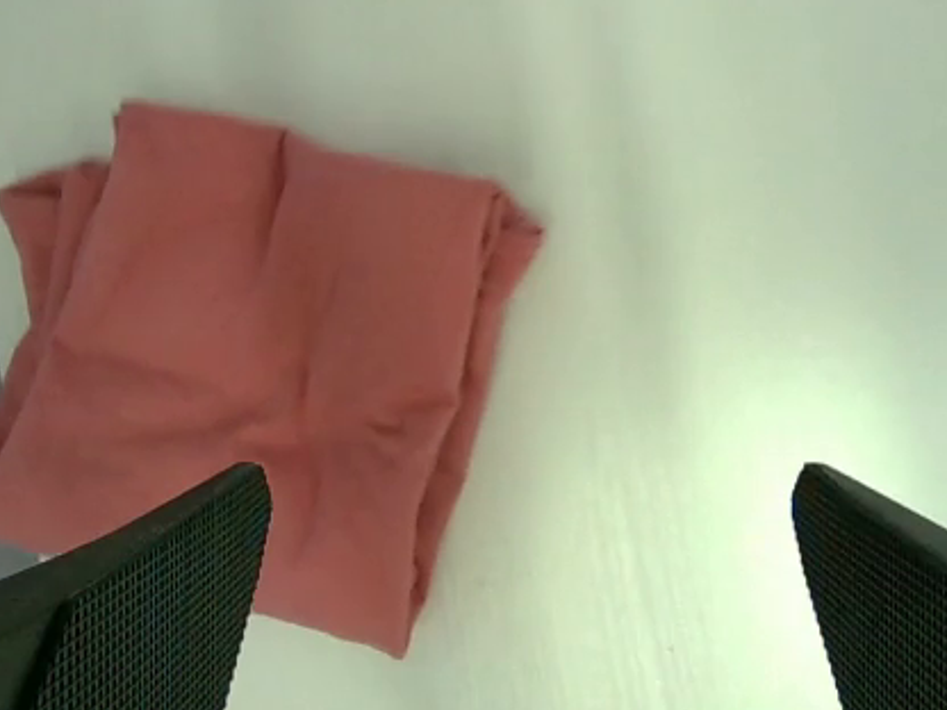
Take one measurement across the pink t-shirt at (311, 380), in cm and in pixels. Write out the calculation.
Actual span ≈ 20.2 cm
Opposite edges: (27, 298), (476, 428)
Span in the image = √((476 − 27)² + (428 − 298)²) = 467 px
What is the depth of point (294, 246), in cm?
35.3
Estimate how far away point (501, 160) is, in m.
0.360
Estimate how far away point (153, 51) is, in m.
0.376
